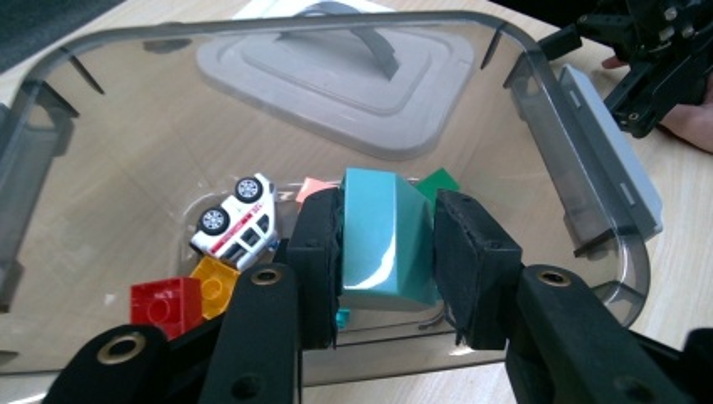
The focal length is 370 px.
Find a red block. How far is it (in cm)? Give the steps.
Location: (163, 298)
Opposite edges: (132, 308), (200, 308)
Apparent size = 200 − 132 = 68 px
True size ≈ 3.5 cm
Depth = focal length × true size / apparent size = 370 × 3.5 / 68 = 19.0 cm
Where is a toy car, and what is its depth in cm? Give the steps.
Location: (236, 233)
Opposite edges: (212, 255), (275, 195)
Apparent size = √((275 − 212)² + (255 − 195)²) = 87 px
True size ≈ 5.2 cm
Depth = focal length × true size / apparent size = 370 × 5.2 / 87 = 22.1 cm
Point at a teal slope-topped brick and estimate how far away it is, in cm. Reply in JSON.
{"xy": [389, 283], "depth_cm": 8.6}
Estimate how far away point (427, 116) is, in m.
0.30
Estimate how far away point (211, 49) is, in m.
0.18
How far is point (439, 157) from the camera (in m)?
0.30
